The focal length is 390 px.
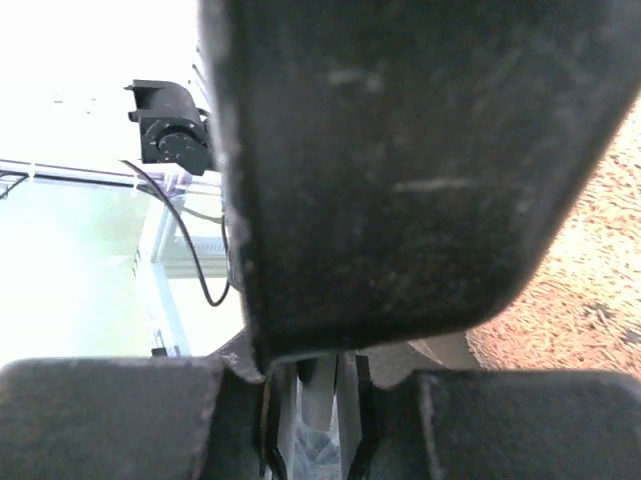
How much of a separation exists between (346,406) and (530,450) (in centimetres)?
5.9

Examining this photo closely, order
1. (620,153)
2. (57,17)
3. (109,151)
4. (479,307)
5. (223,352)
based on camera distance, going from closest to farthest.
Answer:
(479,307), (223,352), (620,153), (109,151), (57,17)

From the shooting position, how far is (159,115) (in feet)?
1.283

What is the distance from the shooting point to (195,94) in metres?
0.680

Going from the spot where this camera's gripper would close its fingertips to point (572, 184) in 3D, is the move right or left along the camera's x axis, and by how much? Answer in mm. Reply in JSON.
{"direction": "right", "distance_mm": 32}

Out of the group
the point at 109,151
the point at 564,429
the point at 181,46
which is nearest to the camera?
the point at 564,429

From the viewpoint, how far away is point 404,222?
0.049m

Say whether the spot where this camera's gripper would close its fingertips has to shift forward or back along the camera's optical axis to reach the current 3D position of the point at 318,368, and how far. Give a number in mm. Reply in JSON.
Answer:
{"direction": "back", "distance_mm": 52}

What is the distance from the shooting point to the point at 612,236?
19.6 centimetres

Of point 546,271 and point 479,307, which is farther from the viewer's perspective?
point 546,271

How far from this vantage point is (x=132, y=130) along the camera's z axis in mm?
391

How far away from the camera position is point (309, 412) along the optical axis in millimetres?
108

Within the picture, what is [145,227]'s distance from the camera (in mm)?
826

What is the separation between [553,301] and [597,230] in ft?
0.149

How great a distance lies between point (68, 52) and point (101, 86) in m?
0.307

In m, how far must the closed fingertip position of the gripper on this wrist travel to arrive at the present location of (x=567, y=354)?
0.155

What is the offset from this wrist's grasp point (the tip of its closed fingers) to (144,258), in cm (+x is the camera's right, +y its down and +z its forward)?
(-40.0, 2.5, 72.6)

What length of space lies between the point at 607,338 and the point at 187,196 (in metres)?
0.738

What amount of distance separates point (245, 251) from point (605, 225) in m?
0.214

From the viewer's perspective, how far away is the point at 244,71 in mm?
38

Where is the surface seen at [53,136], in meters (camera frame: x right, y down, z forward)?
(-0.255, -0.098, 0.365)

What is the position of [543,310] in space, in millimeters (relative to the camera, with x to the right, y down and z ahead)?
(125, 40, 222)

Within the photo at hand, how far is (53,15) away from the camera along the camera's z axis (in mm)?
571

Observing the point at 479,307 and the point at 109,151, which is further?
the point at 109,151

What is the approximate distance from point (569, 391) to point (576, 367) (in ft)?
0.703

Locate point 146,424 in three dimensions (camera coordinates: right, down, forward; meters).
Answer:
(-0.014, 0.015, 0.031)

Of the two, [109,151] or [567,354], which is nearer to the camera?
[567,354]
